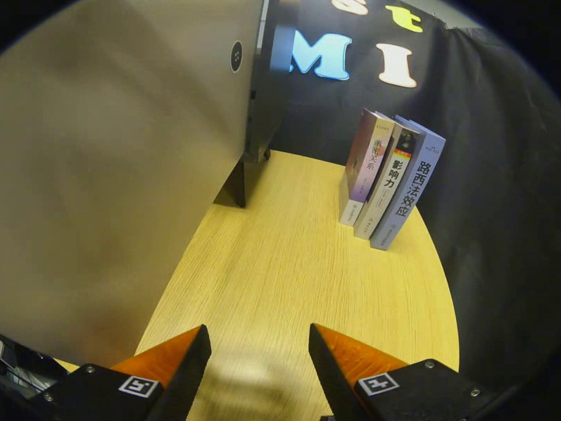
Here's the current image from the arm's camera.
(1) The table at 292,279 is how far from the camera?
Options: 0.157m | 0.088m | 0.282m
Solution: 0.282m
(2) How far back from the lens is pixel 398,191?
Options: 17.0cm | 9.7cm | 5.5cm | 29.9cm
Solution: 29.9cm
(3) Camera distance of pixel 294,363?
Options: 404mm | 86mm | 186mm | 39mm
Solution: 186mm
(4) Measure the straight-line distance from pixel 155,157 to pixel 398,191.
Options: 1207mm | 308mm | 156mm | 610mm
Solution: 308mm
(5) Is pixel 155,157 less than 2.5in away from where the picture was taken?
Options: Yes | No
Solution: No
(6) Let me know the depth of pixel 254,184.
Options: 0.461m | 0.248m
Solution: 0.461m
